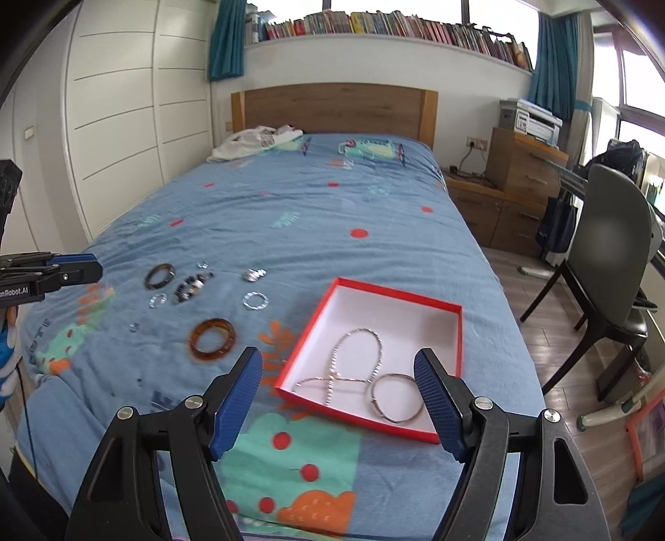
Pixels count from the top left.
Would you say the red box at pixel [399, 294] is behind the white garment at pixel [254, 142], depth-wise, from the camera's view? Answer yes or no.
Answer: No.
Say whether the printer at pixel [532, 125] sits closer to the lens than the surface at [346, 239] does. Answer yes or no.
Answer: No.
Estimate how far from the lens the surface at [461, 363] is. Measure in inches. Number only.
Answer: 11.0
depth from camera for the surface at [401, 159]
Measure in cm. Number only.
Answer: 124.4
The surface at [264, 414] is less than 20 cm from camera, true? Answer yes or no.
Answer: No.
